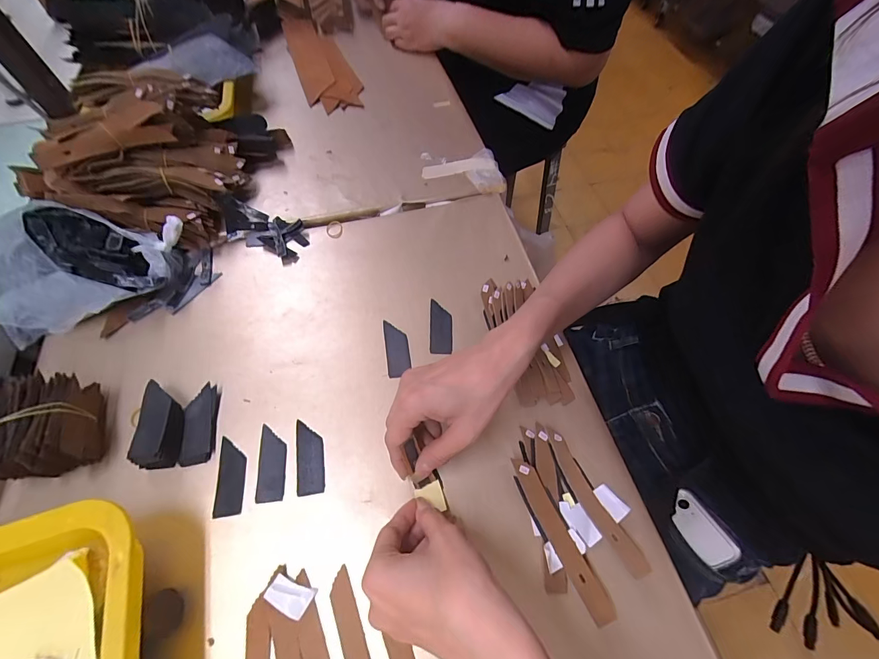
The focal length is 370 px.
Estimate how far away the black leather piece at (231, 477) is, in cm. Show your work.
Edges: (225, 436), (214, 519)
Real size ~ 7.2 cm
Apparent size = sqrt((225 - 214)**2 + (519 - 436)**2) = 84 px
Depth = focal length * real size / apparent size = 370 * 7.2 / 84 = 31.7 cm
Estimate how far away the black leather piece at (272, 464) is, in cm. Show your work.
Edges: (266, 425), (259, 503)
Real size ~ 6.9 cm
Apparent size = sqrt((266 - 259)**2 + (503 - 425)**2) = 78 px
Depth = focal length * real size / apparent size = 370 * 6.9 / 78 = 32.7 cm
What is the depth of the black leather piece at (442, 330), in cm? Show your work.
Edges: (434, 299), (434, 354)
Real size ~ 5.9 cm
Apparent size = 354 - 299 = 55 px
Depth = focal length * real size / apparent size = 370 * 5.9 / 55 = 39.7 cm
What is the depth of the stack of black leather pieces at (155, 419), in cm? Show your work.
Edges: (161, 386), (139, 468)
Real size ~ 7.6 cm
Apparent size = sqrt((161 - 139)**2 + (468 - 386)**2) = 85 px
Depth = focal length * real size / apparent size = 370 * 7.6 / 85 = 33.1 cm
